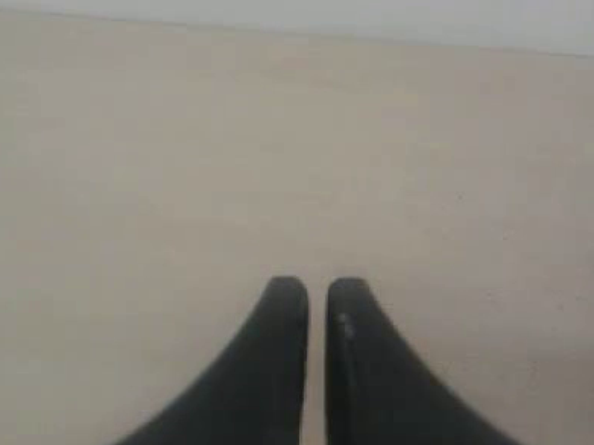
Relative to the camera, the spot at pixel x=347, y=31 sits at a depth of 26.6 in.
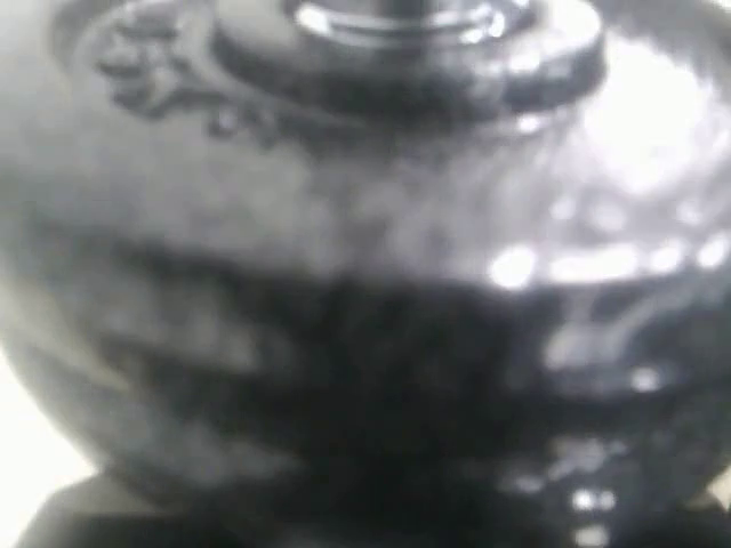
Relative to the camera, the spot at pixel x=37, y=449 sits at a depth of 10.5 in.
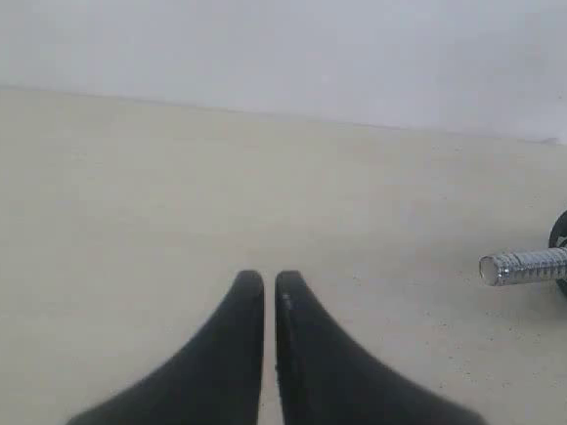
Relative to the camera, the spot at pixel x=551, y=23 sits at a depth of 23.6 in.
